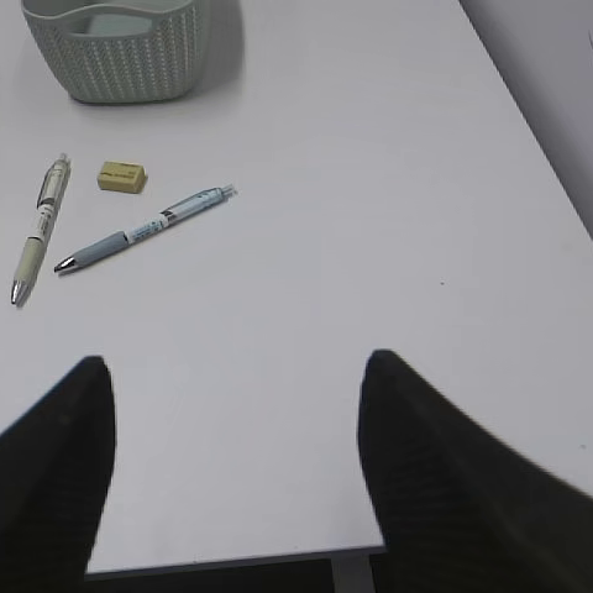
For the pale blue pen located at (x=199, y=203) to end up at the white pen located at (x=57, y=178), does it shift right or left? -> left
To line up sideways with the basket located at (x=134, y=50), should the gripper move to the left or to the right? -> left
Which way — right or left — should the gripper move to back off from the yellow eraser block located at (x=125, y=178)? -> right
